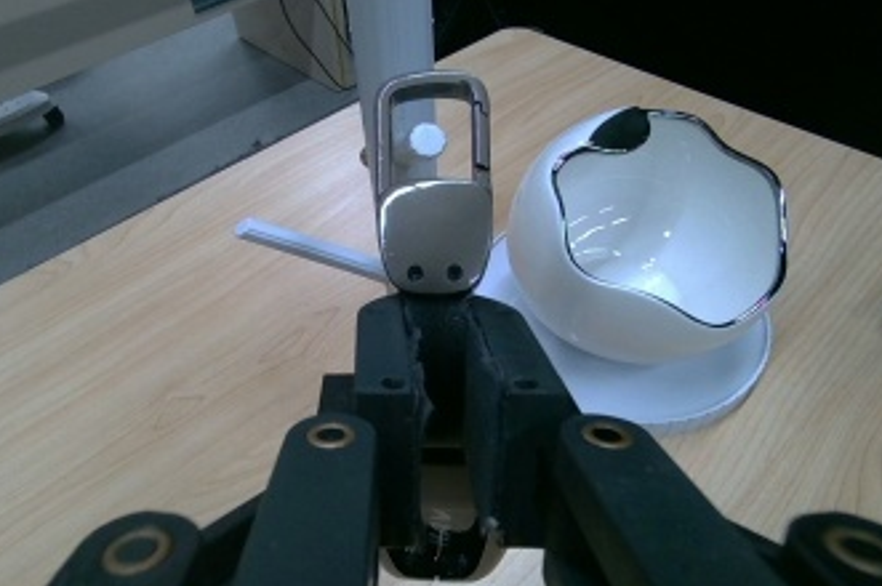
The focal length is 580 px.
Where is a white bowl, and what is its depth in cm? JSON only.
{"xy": [648, 217], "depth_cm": 33.4}
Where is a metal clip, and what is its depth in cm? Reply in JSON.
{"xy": [433, 246], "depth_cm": 11.1}
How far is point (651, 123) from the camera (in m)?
0.30
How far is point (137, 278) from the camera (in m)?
0.41
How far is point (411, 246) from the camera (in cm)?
11.2
